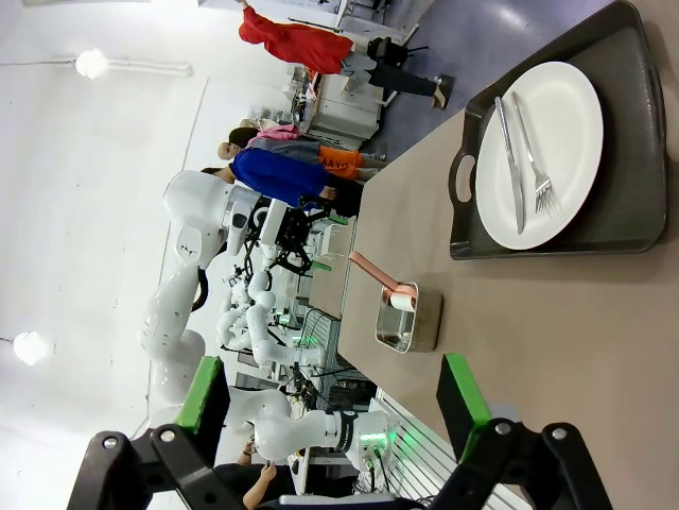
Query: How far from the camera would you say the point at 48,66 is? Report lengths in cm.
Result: 382
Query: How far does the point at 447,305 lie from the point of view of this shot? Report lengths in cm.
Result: 65
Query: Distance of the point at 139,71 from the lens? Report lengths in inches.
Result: 168
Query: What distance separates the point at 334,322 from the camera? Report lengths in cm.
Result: 221
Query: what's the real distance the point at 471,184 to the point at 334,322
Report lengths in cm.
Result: 168
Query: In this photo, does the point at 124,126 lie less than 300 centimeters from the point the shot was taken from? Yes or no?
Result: no
